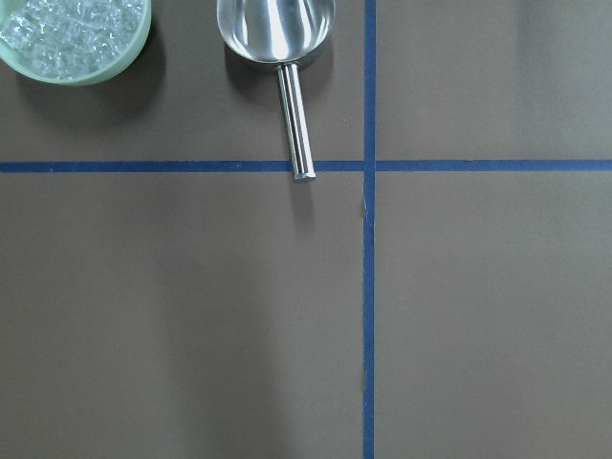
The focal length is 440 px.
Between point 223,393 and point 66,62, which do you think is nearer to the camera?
point 66,62

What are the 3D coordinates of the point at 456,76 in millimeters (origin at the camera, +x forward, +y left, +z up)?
(395, -133, 135)

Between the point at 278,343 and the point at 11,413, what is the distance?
25.3 centimetres

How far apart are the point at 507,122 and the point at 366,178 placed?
0.442ft

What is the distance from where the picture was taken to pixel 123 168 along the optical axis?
399mm

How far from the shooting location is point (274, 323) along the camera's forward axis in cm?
39.9

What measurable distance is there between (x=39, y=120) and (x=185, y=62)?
0.142 metres

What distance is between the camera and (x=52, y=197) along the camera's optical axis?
40.0 cm

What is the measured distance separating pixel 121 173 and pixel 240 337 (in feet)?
0.598

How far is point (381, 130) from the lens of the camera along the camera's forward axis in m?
0.396

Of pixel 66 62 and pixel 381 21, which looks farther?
pixel 381 21

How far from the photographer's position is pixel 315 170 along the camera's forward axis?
0.397 metres

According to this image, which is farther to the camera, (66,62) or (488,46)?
(488,46)

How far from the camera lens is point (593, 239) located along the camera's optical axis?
39.6cm

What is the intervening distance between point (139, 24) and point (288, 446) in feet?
1.262

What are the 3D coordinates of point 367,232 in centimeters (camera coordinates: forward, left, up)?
(39.8, -5.4, -0.4)

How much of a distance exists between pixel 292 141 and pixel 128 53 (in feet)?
0.475

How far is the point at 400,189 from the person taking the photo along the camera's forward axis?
1.302 ft

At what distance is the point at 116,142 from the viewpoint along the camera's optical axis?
1.307 ft

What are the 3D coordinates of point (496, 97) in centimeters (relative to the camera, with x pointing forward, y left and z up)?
(39.5, -16.9, 11.7)

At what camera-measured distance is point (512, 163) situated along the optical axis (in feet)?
1.298
